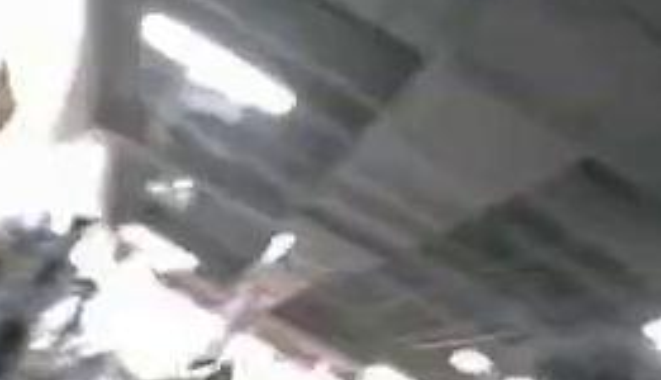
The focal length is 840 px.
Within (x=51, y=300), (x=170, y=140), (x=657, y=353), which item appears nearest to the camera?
(x=51, y=300)

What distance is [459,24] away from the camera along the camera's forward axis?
6038 mm

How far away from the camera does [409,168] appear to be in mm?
7279

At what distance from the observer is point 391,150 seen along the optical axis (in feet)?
23.48

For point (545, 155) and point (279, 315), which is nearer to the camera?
point (545, 155)

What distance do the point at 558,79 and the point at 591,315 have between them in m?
4.61

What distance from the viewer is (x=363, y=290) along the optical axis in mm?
11597

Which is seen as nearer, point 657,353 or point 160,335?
point 657,353

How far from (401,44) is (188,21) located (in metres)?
2.24

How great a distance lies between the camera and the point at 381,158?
7.44 metres

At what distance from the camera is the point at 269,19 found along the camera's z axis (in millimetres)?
6986

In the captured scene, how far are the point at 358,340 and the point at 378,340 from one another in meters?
0.27

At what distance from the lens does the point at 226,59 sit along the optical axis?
7.97m

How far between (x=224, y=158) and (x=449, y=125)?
446.8 centimetres

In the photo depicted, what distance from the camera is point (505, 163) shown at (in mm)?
6216

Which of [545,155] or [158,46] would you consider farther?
[158,46]

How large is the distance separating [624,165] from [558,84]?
4.993 ft

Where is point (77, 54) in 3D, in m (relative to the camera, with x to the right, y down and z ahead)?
(-2.534, -1.358, 8.499)

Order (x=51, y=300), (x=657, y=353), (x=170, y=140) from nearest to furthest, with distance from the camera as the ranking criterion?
1. (x=51, y=300)
2. (x=657, y=353)
3. (x=170, y=140)

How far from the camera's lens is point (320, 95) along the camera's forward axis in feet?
25.79

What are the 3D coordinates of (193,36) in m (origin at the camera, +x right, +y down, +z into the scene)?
(-1.278, -1.438, 7.929)

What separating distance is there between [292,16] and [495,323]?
4931 mm

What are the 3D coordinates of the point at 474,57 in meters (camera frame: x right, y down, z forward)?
(0.901, -0.825, 5.184)
